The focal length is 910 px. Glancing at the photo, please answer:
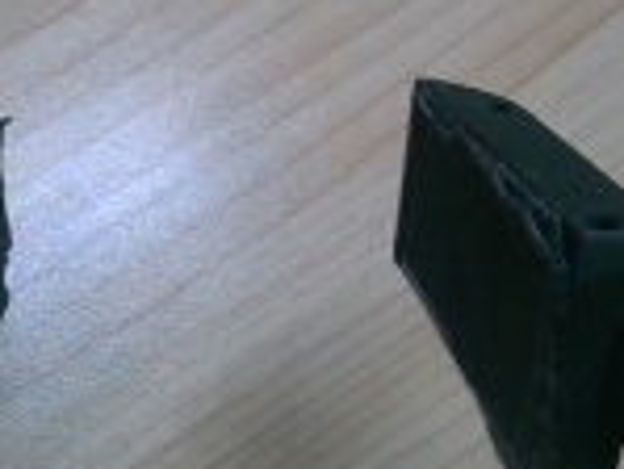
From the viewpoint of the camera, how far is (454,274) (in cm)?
10.0

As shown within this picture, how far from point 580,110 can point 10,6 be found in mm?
103

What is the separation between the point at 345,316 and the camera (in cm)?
13.7

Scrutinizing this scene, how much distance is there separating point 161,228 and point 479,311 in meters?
0.052

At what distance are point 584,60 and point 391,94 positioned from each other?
44 millimetres

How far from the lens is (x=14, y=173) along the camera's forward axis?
4.87 inches

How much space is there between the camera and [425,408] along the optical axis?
0.136 meters

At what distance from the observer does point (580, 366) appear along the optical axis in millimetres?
84

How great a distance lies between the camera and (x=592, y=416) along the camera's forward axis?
0.282 ft

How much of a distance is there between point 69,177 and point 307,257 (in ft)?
0.122

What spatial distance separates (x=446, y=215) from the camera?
0.101 meters

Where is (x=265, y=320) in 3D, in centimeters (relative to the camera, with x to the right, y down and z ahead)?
(-0.7, 1.2, 13.1)

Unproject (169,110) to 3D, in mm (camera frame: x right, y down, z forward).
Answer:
(-22, -19, 139)

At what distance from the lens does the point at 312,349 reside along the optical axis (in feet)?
0.434

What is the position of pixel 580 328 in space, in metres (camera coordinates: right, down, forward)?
(0.022, 0.008, 0.082)

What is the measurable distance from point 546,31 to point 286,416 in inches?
3.73

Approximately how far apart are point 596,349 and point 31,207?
75mm

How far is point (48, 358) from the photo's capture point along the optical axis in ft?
0.381
